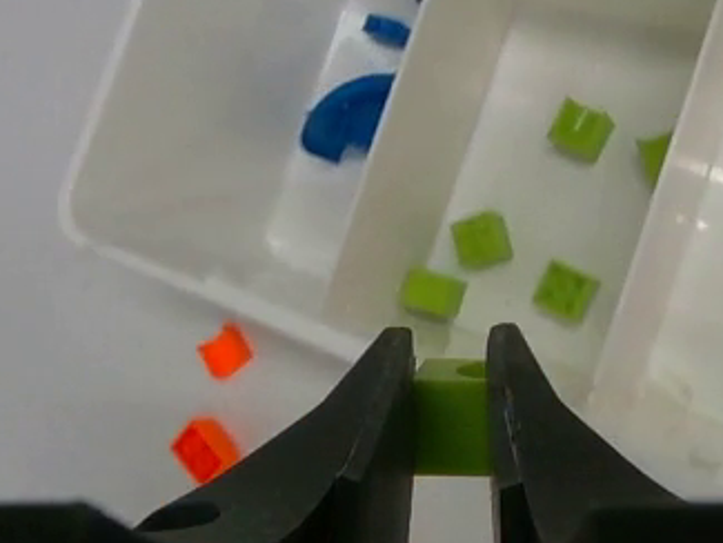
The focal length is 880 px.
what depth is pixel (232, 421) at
around 36.1 centimeters
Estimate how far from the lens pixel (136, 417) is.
around 38.4 centimeters
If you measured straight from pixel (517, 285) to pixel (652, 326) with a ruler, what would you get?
around 5.2 centimeters
